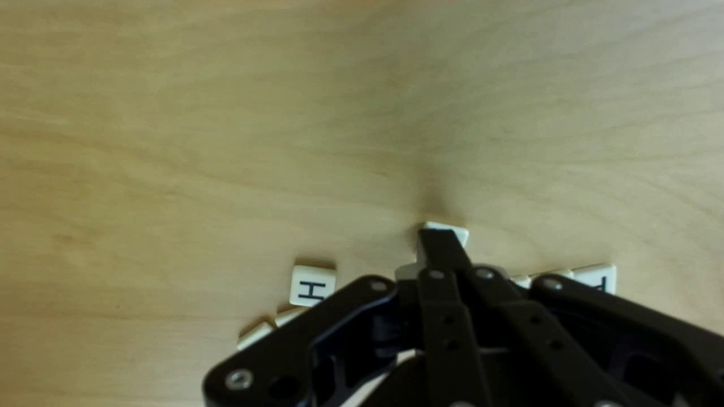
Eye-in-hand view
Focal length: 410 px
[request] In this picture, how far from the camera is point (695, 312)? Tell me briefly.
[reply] 201 mm or so.
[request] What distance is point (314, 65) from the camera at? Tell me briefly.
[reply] Close to 144 mm.
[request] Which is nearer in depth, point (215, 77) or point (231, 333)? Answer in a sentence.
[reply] Point (215, 77) is nearer the lens.
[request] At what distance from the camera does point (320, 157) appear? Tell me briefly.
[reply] Roughly 158 mm from the viewpoint.
